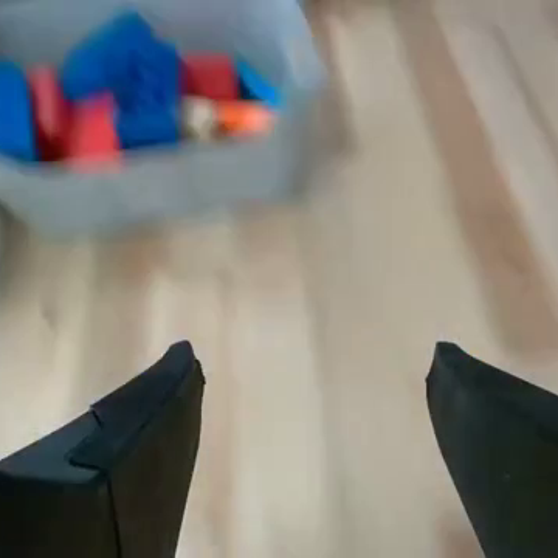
Operator: After rotating the frame by 180°, which direction from the orange block at (x=247, y=118), right or left, would you look to find the blue block at (x=5, y=121)?
Robot: right
Operator: Moving the center of a region of interest from the orange block at (x=247, y=118) over to the blue block at (x=5, y=121), is the horizontal move to the left or right?
Robot: left
